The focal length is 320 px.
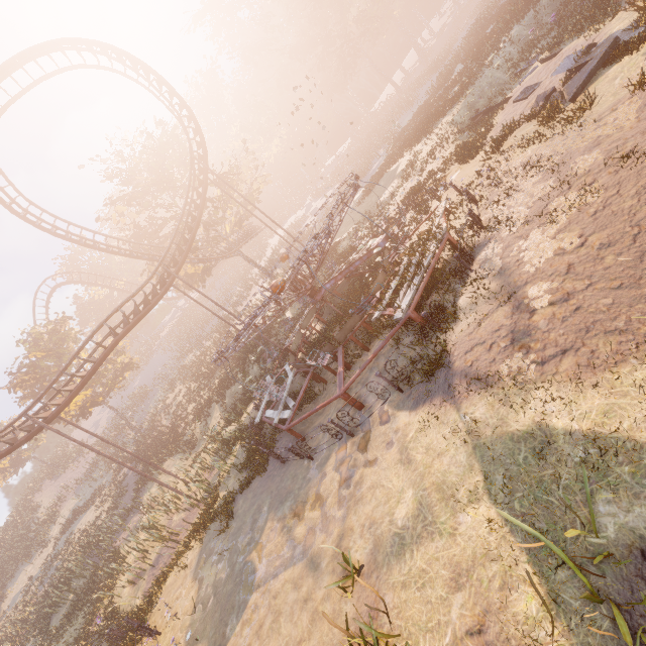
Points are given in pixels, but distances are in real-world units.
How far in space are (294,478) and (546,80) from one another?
1950 cm

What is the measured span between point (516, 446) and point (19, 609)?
43.7m

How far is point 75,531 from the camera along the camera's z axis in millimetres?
32875

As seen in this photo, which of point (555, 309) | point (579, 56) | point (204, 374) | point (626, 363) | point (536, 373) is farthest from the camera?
point (204, 374)

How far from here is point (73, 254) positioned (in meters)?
68.7

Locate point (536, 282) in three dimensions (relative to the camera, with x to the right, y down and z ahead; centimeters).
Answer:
(456, -87, 691)

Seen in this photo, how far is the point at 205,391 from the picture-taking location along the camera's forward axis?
3344 cm

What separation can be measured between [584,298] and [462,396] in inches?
110

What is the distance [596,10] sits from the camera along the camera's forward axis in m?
14.0

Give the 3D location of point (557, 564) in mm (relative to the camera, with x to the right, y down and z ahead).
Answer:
(2793, 2877, 3844)

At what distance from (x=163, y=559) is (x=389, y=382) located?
1631 centimetres

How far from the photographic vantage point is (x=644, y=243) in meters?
5.59

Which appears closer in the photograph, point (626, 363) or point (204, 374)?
point (626, 363)

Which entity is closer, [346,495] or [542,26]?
[346,495]

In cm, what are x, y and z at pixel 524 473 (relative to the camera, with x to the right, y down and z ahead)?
(301, 226, 483)

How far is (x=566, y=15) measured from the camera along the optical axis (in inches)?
647

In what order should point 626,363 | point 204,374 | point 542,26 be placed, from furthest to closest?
point 204,374
point 542,26
point 626,363

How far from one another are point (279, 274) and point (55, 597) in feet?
111

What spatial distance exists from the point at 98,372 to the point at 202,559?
94.6 ft

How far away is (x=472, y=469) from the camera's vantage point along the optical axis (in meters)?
5.52

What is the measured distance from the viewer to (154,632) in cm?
1152

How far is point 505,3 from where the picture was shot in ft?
101

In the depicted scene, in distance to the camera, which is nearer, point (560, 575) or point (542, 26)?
point (560, 575)
